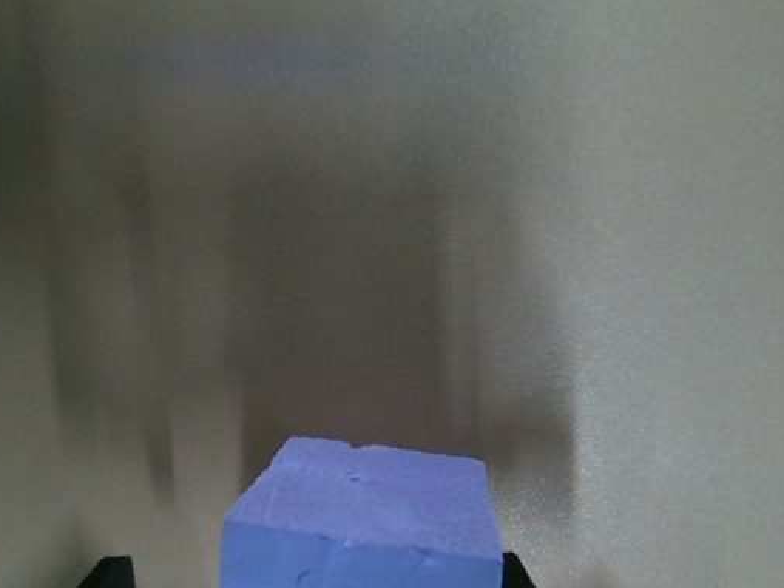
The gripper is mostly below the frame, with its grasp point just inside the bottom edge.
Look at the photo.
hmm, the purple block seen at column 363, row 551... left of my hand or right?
right
